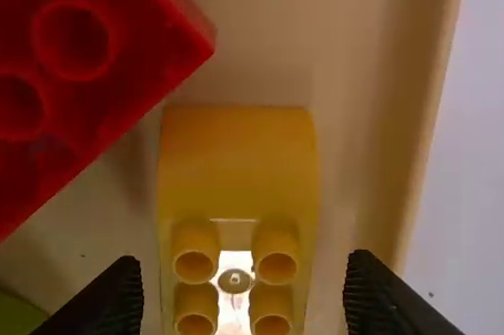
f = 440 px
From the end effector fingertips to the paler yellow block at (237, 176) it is 0.027 m.
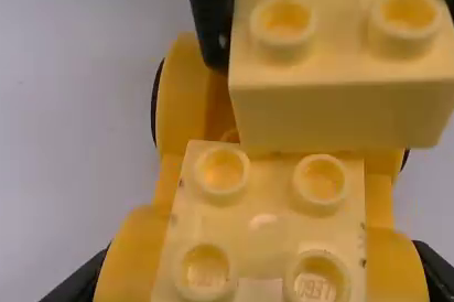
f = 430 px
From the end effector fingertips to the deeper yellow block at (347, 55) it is 0.055 m.
